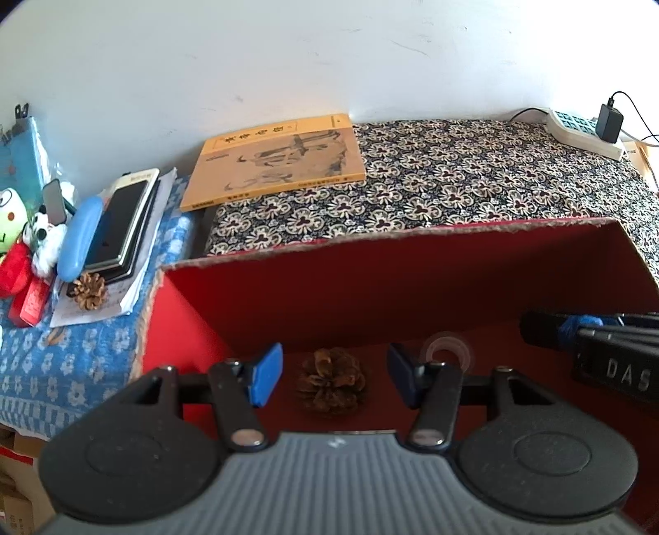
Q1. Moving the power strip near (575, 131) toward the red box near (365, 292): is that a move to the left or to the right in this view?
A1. left

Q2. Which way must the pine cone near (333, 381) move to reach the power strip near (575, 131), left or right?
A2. right

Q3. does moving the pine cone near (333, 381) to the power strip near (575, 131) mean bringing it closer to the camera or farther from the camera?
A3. farther

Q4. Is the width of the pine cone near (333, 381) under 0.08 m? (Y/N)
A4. Y

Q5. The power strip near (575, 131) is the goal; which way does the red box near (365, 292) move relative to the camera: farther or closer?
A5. farther

